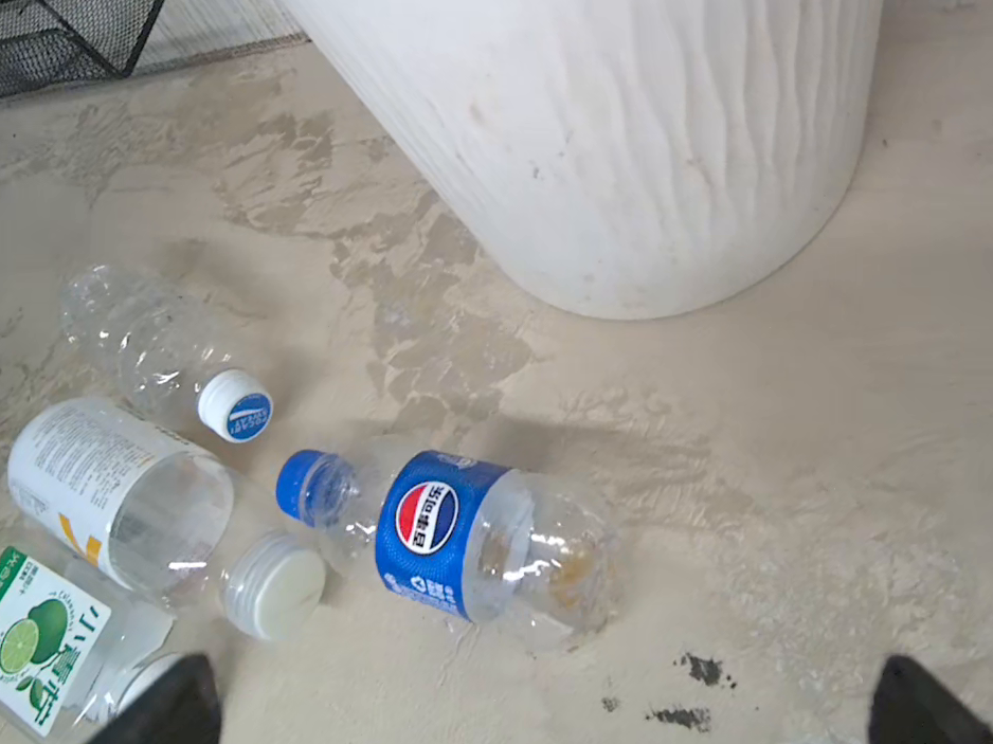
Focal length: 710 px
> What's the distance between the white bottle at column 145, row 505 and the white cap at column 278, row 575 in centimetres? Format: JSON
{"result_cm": 8.2}
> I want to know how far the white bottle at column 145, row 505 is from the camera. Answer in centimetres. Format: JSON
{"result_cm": 33.1}
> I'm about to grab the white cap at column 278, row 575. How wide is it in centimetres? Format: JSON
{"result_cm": 3.6}
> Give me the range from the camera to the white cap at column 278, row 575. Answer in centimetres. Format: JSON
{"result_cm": 29.9}
